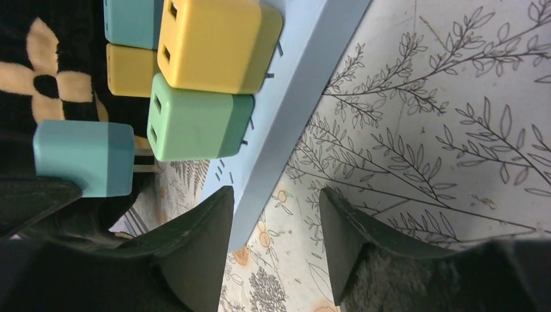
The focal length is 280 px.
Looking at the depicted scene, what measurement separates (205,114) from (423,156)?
0.097m

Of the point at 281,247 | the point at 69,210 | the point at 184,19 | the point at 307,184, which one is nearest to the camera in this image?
the point at 184,19

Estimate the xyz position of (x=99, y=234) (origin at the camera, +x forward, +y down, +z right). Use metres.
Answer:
(0.326, 0.089, -0.209)

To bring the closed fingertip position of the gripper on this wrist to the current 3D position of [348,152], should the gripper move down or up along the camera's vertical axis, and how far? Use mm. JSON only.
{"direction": "up", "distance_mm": 22}

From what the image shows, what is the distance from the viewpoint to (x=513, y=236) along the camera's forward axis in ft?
0.295

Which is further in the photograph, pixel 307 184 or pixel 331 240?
pixel 307 184

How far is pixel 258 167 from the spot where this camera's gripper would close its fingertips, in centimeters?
2.0

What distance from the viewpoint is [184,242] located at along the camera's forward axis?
0.077m

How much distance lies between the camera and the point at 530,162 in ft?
0.279

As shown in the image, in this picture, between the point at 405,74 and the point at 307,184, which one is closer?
the point at 405,74

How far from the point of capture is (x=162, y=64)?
123 mm

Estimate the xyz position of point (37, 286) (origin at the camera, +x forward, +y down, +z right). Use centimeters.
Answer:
(3.3, 1.5, -2.9)

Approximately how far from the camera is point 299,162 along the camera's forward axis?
0.167m

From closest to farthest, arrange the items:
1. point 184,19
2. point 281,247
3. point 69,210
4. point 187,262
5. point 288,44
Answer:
point 187,262 < point 184,19 < point 288,44 < point 281,247 < point 69,210

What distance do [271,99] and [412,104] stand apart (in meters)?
0.063

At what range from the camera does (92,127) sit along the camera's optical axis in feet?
0.513

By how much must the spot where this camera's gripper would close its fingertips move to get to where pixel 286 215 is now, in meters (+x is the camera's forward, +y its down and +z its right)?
(0.033, 0.018, 0.006)

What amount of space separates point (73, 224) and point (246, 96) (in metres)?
0.292

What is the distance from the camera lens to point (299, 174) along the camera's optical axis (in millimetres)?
168

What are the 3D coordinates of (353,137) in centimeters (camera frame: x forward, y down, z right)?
(13.5, -1.0, 3.6)

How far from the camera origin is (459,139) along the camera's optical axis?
100mm

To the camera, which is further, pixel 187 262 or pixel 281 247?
pixel 281 247

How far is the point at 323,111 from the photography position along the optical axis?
149 mm

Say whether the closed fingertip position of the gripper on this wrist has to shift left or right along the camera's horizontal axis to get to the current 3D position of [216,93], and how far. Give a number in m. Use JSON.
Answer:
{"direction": "left", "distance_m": 0.029}

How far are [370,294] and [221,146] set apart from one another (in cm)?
10.8

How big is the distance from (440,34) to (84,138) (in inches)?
6.75

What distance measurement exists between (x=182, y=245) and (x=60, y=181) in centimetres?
11.8
